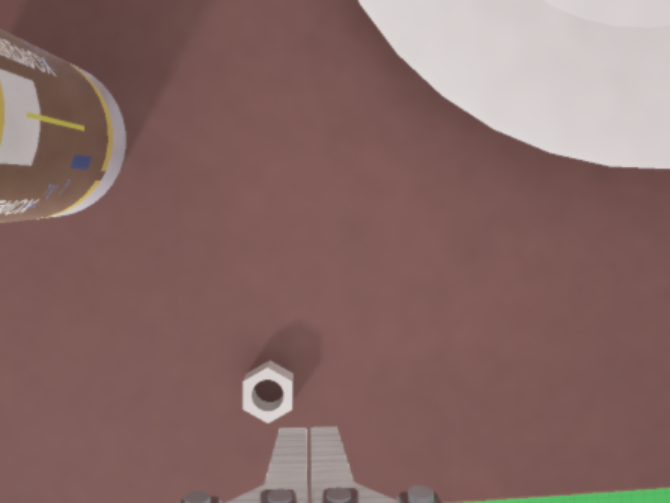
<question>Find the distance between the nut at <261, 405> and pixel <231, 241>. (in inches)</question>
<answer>approx. 2.6 in</answer>
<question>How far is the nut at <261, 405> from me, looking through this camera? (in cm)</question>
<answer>approx. 24.2 cm</answer>
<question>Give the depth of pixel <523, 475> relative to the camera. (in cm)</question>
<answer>approx. 25.4 cm</answer>
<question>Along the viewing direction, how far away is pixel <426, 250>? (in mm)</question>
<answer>approx. 243 mm</answer>
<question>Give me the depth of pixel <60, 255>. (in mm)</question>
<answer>approx. 240 mm</answer>
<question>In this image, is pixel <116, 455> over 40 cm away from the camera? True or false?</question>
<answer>false</answer>
